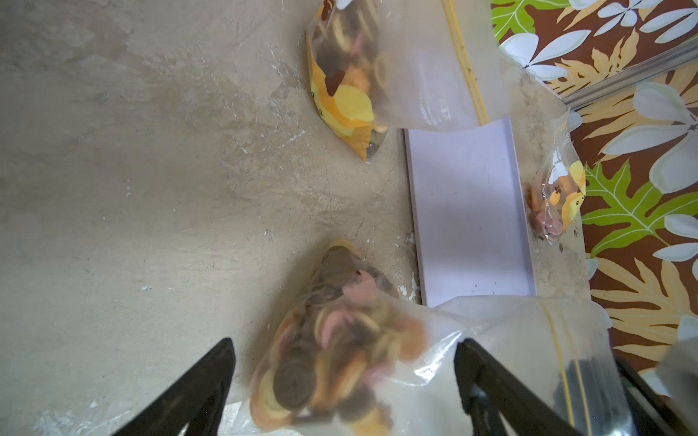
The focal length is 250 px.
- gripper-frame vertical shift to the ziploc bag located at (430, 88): Up by 85 millimeters.
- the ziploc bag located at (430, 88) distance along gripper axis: 120 millimeters.
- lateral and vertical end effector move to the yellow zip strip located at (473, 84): Right by 74 millimeters, up by 88 millimeters.
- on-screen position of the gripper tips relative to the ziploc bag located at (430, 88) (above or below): Below.
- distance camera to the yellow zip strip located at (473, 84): 143 millimeters.
